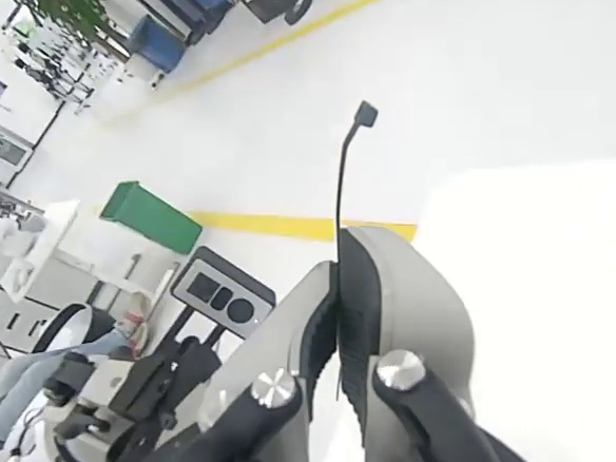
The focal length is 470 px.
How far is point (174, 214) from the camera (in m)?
2.561
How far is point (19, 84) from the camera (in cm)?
587.8
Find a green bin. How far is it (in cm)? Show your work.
Position in the image: (133, 206)
Opposite edges: (111, 195), (197, 238)
Size in pixels = sqrt((197 - 111)**2 + (238 - 195)**2) = 96 px
Actual size ~ 49.3 cm
Distance = focal length * actual size / size in pixels = 470 * 49.3 / 96 = 241.4 cm
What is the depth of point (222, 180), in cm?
285.0
